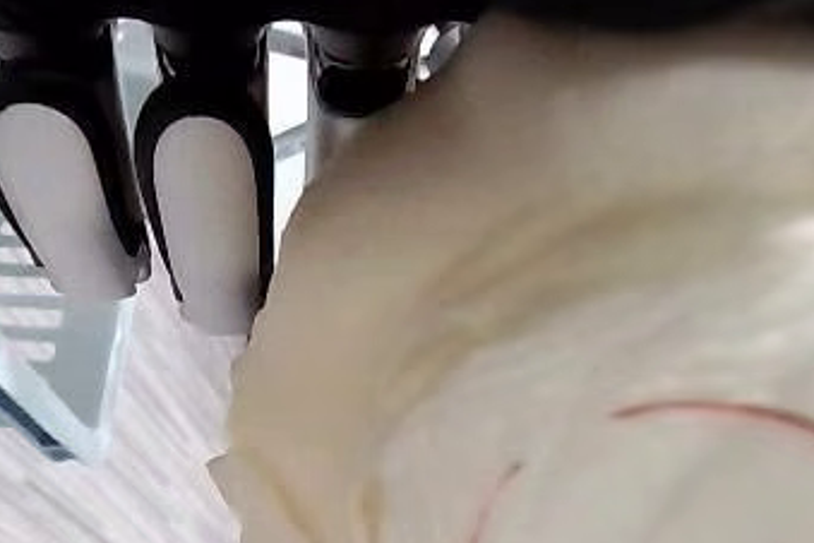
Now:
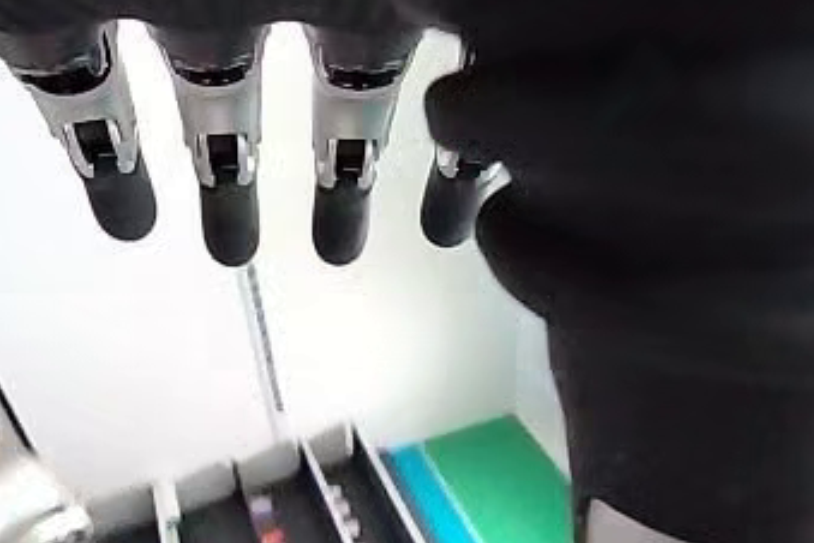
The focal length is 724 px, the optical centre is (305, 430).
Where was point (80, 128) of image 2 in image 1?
moved
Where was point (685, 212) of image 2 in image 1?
on the gripper
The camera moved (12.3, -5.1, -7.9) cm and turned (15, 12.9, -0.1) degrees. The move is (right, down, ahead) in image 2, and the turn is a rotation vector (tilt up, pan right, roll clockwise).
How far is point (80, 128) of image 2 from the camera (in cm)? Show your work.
Same point in image 1: it moved, so can't triangulate
Depth: about 14.1 cm
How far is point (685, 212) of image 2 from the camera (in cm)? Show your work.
Same point in image 1: it moves with the camera, so can't triangulate
Depth: about 6.0 cm
